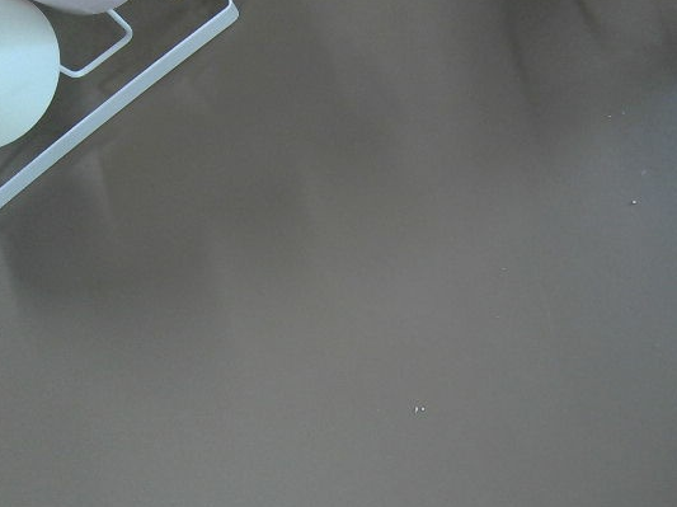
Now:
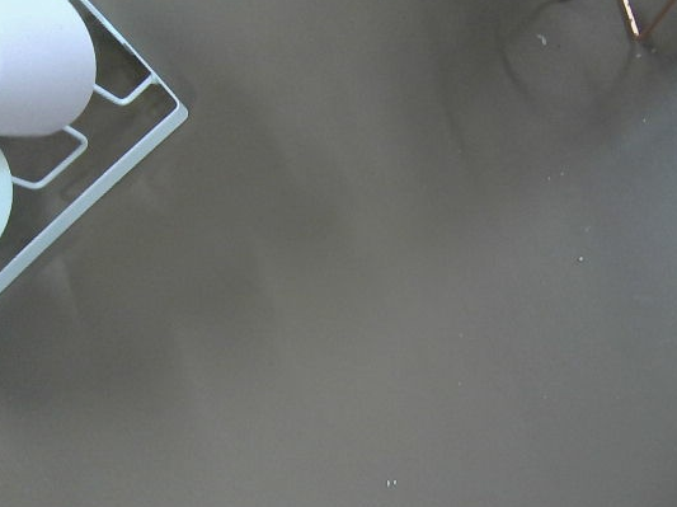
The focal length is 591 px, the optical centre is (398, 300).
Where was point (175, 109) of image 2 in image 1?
[226, 9]
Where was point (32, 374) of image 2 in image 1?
[58, 270]
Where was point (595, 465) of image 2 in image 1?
[625, 413]
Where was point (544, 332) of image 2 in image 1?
[588, 274]
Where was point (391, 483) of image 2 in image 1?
[419, 409]
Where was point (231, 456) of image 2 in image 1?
[258, 372]
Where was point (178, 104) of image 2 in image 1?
[229, 3]
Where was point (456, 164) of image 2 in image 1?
[515, 93]
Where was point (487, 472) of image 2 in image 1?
[516, 410]
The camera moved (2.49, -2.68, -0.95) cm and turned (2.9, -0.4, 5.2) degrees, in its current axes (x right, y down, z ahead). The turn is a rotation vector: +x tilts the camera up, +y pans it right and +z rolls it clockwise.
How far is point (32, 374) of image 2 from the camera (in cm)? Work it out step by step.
Match in image 1: (58, 270)
Lens distortion: small
With the camera's turn undone = (58, 270) rotated by (-2.9, 0.4, -5.2) degrees = (63, 331)
Disparity in y = 331 − 374 = -43 px
Pixels from centre = 331 − 300 = 31 px
Depth = (focal length × move down − pixels from centre × move ahead) / disparity = (591 × (-2.68) − 31 × (-0.95)) / (-43) = (-1583.88 − (-29.45)) / (-43) = -1554.43 / (-43) = 36.1 cm
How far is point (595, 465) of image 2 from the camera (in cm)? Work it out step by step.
Match in image 1: (625, 413)
Lens distortion: small
With the camera's turn undone = (625, 413) rotated by (-2.9, 0.4, -5.2) degrees = (643, 423)
Disparity in x = 643 − 595 = 48 px
Pixels from centre = 643 − 398 = 245 px
Depth = (focal length × move right − pixels from centre × move ahead) / disparity = (591 × 2.49 − 245 × (-0.95)) / 48 = (1471.59 − (-232.75)) / 48 = 1704.34 / 48 = 35.5 cm
